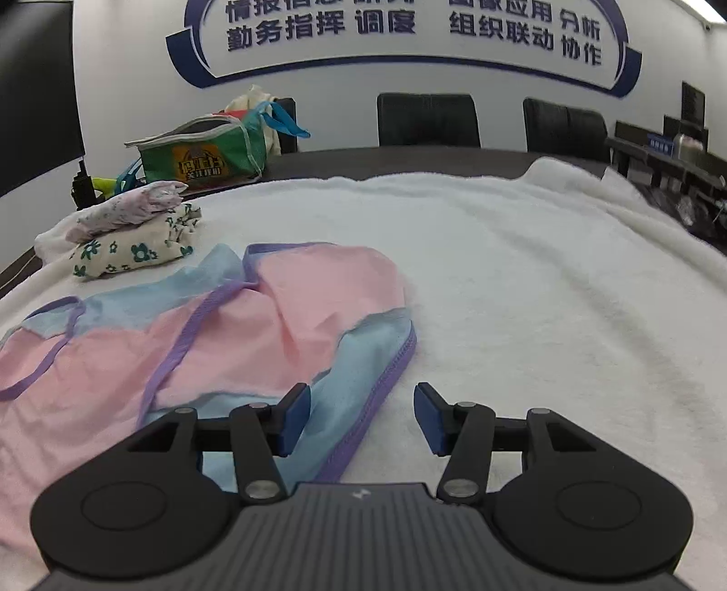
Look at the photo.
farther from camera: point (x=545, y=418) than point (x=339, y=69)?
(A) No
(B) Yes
A
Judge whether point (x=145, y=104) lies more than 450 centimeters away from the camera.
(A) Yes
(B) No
B
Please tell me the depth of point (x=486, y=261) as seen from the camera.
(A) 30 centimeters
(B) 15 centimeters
A
